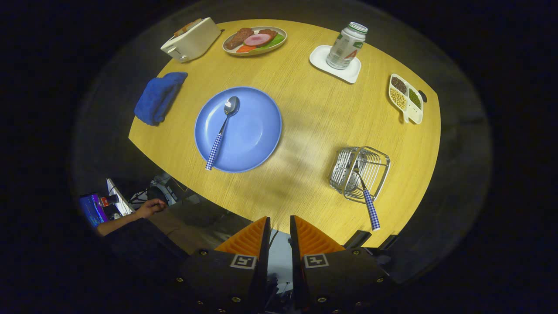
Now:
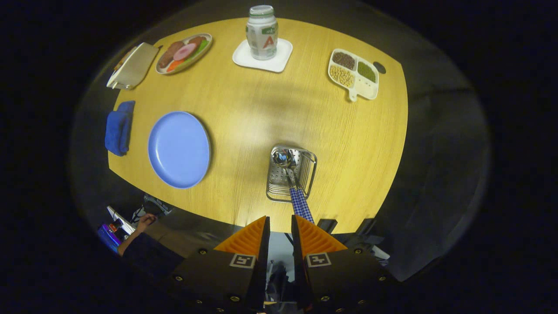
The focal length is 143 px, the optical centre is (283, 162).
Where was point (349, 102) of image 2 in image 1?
[402, 123]
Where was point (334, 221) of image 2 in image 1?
[368, 234]
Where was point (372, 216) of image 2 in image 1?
[396, 233]
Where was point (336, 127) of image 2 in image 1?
[390, 143]
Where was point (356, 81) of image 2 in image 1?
[408, 106]
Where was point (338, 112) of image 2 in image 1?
[393, 130]
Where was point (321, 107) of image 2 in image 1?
[382, 123]
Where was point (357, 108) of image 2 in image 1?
[406, 129]
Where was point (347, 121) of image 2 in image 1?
[399, 139]
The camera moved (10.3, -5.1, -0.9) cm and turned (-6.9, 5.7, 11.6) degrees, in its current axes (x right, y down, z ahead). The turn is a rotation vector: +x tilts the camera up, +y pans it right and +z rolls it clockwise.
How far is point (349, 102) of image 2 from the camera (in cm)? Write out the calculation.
Same point in image 1: (402, 123)
Lens distortion: too large to triangulate
Depth by eye ≈ 30.6 cm
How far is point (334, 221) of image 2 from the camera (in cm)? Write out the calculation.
Same point in image 1: (368, 234)
Lens distortion: too large to triangulate
Depth by eye ≈ 35.5 cm
